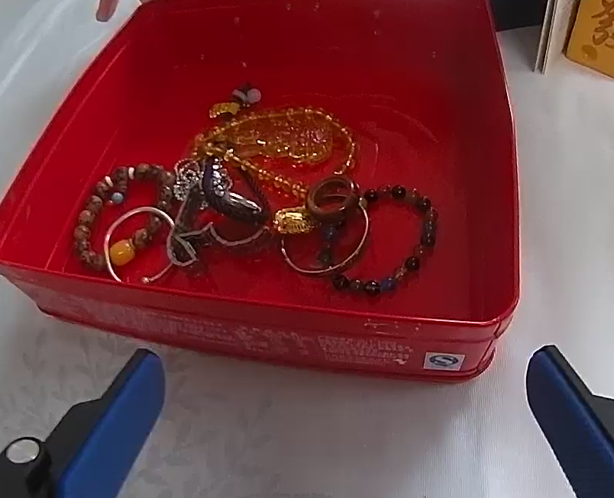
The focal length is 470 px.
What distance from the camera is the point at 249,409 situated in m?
0.207

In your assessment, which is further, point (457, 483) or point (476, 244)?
point (476, 244)

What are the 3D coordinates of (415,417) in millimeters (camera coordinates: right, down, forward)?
(46, 74, 192)

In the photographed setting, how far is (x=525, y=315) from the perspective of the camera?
0.205 metres

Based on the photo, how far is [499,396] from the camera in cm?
18.9

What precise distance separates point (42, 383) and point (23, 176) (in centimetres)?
11.6

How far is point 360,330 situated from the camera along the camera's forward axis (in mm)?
159

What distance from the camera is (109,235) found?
0.257 m

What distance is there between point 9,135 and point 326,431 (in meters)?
0.377

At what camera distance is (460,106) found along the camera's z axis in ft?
0.931

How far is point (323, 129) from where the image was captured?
0.939ft

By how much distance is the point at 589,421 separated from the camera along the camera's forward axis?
0.242ft

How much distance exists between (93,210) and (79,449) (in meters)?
0.238

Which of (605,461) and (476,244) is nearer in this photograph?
(605,461)

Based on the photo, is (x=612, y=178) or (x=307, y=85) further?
(x=307, y=85)

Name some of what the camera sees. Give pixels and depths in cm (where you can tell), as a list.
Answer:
- red tin (269,319): 16.5 cm
- dark bead bracelet (392,235)

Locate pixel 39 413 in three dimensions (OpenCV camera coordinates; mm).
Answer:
(-149, 93, 218)

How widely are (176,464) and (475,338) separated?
14.5 centimetres
